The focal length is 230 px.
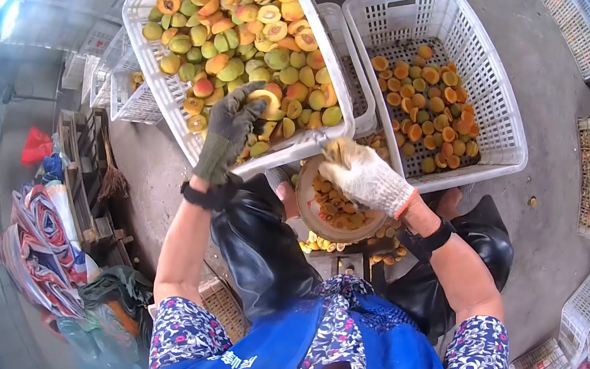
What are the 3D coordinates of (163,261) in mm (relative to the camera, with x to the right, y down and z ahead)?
(-197, 113, 292)

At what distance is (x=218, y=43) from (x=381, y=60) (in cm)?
52.0

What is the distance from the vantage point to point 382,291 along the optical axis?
406 mm

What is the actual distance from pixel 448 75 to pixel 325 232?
630 mm

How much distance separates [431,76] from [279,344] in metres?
0.796

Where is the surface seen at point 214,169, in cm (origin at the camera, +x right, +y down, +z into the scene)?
(-11.1, -2.1, 30.8)

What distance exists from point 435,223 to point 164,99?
0.537m

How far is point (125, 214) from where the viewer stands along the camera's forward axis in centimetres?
122.2

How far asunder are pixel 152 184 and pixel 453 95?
1.433 m

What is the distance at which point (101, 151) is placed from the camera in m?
1.358

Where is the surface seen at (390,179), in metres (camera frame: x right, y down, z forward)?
(0.119, -0.006, 0.273)

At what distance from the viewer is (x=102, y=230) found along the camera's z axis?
3.651 ft

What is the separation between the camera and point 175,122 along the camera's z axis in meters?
0.437

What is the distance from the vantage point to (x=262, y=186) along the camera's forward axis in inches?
23.74

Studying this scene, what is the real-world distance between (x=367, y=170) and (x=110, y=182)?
1601mm

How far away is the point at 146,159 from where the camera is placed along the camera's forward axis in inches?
44.12

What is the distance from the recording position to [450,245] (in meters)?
0.238

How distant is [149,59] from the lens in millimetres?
373
